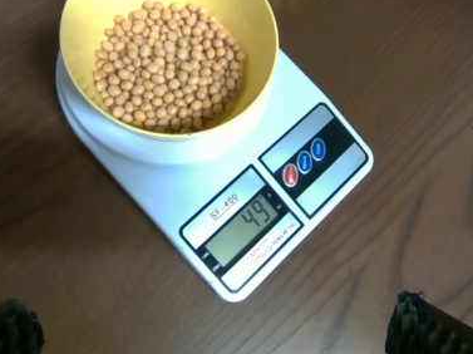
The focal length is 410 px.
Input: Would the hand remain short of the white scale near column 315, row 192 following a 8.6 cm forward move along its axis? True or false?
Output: true
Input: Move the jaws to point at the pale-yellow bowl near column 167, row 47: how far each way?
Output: left 3.0 cm; up 3.5 cm
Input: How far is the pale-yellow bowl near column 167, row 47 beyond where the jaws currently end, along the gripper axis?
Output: about 19.6 cm
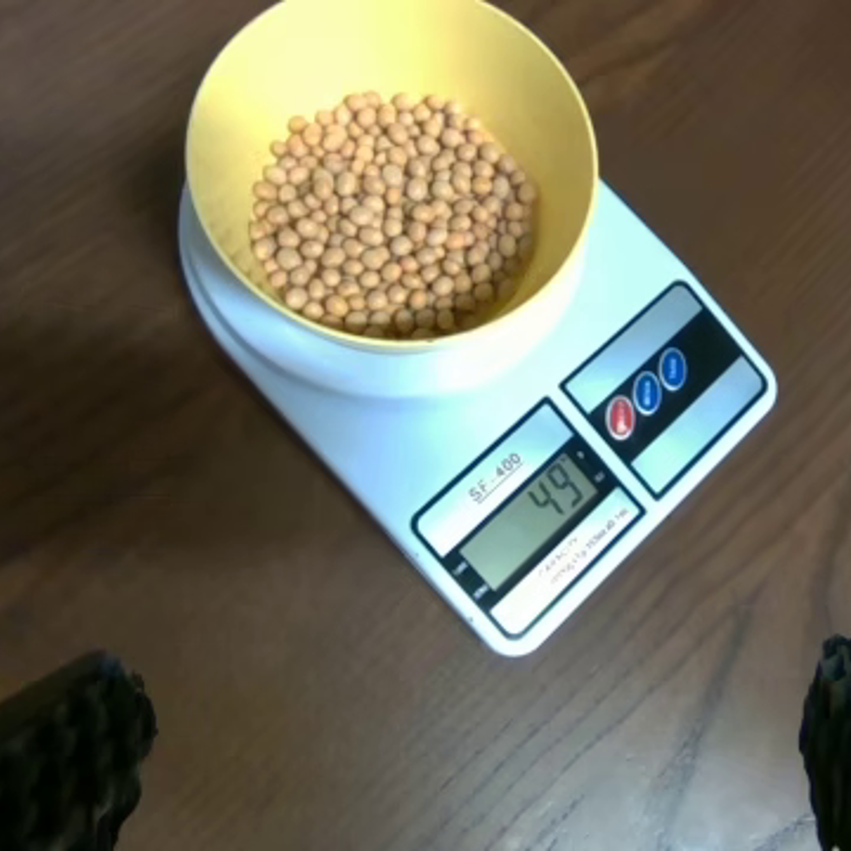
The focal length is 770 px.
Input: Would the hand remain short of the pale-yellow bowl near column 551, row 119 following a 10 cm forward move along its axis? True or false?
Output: true
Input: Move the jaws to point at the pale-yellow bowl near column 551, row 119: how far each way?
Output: right 2.3 cm; up 5.3 cm
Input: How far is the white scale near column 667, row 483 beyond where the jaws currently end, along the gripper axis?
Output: about 17.3 cm
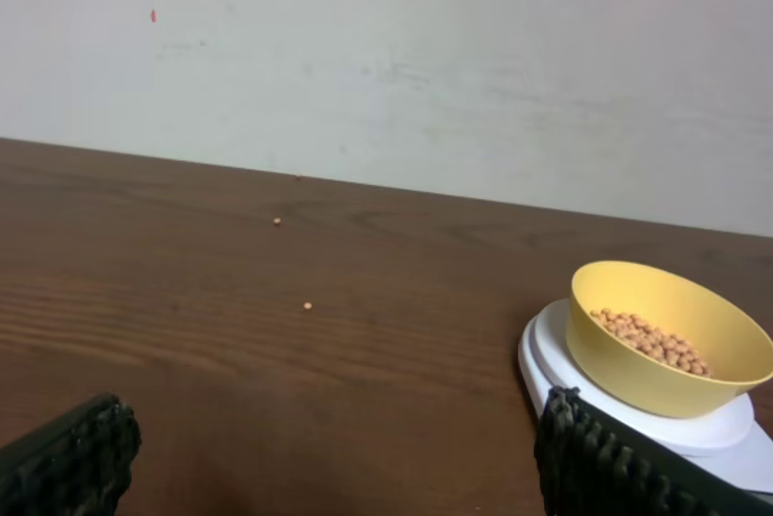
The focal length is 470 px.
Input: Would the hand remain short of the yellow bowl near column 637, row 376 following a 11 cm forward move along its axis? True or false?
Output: true
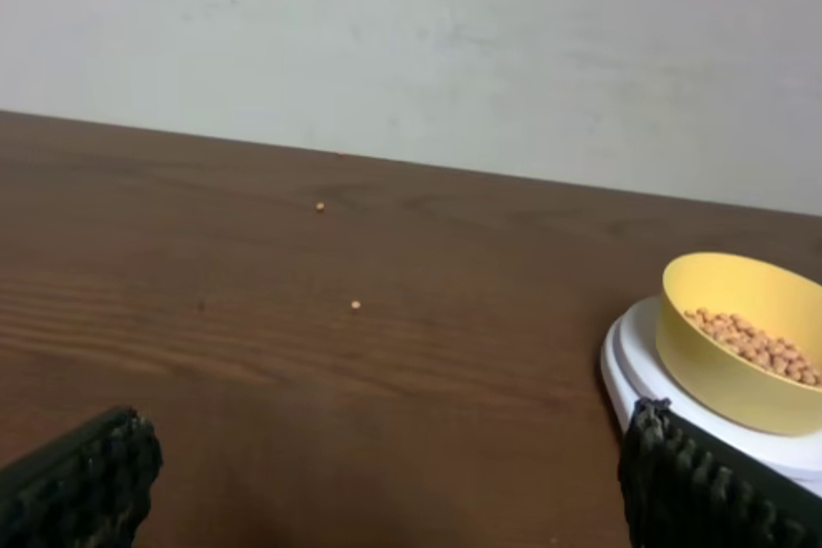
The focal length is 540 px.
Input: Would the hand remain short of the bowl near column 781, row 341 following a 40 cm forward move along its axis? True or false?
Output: false
